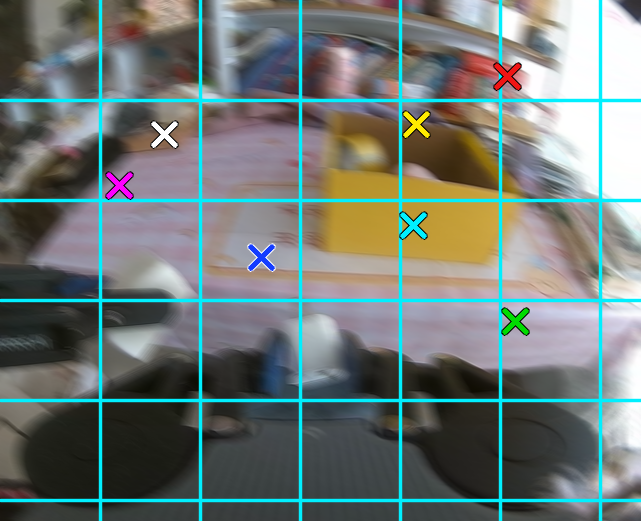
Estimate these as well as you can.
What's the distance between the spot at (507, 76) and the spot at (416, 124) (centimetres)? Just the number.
57.8
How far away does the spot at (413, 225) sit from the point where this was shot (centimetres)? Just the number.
33.0
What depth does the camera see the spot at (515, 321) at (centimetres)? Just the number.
32.5
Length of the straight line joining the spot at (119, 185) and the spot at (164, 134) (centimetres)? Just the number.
16.3
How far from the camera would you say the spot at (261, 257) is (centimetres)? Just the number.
37.2
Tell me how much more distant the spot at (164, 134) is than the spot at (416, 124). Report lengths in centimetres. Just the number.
14.9
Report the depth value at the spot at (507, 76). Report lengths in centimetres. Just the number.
62.1
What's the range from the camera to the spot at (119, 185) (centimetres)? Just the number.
51.3
